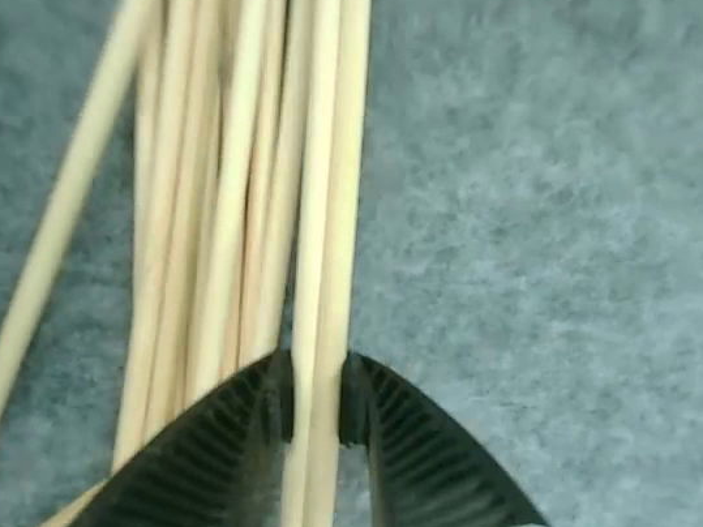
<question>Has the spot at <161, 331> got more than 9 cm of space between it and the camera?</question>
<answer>yep</answer>
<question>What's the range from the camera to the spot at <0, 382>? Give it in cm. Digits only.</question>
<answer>13.3</answer>
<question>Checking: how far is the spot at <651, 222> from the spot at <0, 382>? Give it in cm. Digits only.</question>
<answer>15.3</answer>
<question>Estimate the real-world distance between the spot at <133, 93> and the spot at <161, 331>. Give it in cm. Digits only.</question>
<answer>5.5</answer>
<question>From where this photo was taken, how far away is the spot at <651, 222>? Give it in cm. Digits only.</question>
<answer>13.8</answer>
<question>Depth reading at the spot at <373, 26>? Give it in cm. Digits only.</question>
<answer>13.4</answer>
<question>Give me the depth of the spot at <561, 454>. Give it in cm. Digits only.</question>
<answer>14.1</answer>
